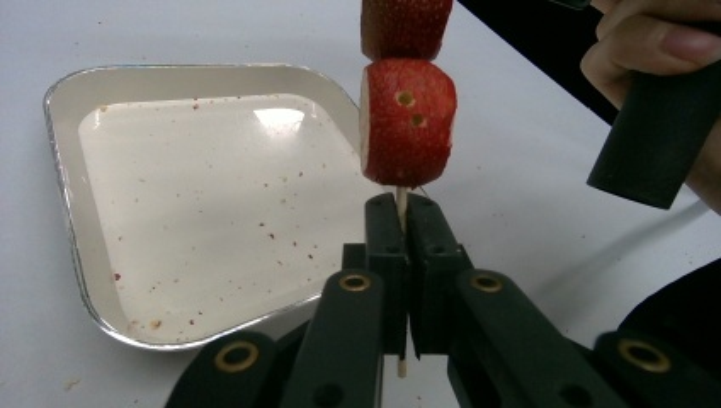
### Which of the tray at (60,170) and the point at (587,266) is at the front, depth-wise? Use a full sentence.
Of the tray at (60,170) and the point at (587,266), the shallower in depth is the tray at (60,170).

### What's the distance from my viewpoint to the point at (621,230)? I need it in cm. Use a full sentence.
The point at (621,230) lies at roughly 27.3 cm from the camera.

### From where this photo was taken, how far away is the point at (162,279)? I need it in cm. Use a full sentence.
The camera sees the point at (162,279) at a depth of 14.0 cm.

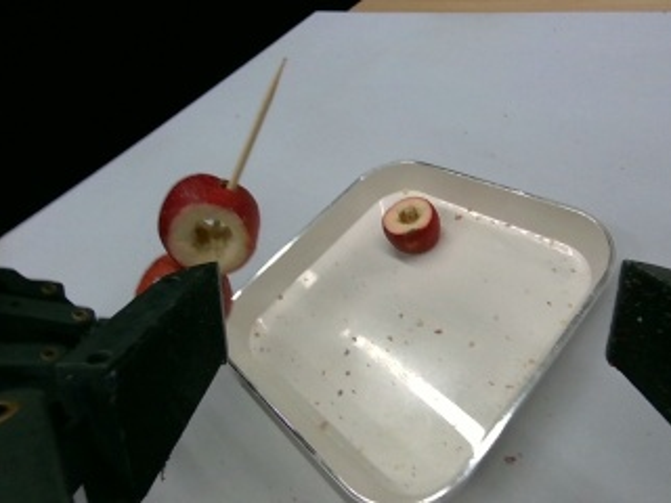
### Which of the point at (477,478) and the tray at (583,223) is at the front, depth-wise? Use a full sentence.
Of the point at (477,478) and the tray at (583,223), the shallower in depth is the point at (477,478).

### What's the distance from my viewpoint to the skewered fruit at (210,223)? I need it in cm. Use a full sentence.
The skewered fruit at (210,223) lies at roughly 14.0 cm from the camera.

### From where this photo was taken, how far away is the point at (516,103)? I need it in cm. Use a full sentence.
The camera sees the point at (516,103) at a depth of 29.4 cm.

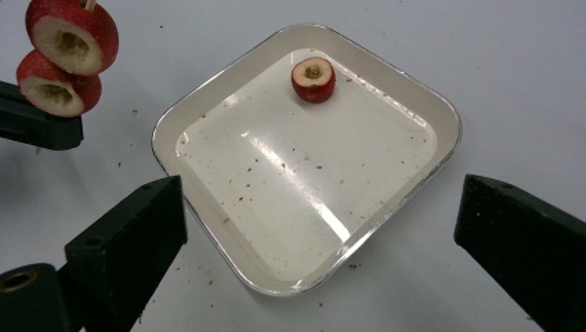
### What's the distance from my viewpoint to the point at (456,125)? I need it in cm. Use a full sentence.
The point at (456,125) lies at roughly 16.6 cm from the camera.

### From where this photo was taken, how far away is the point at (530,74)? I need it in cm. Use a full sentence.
The camera sees the point at (530,74) at a depth of 19.5 cm.

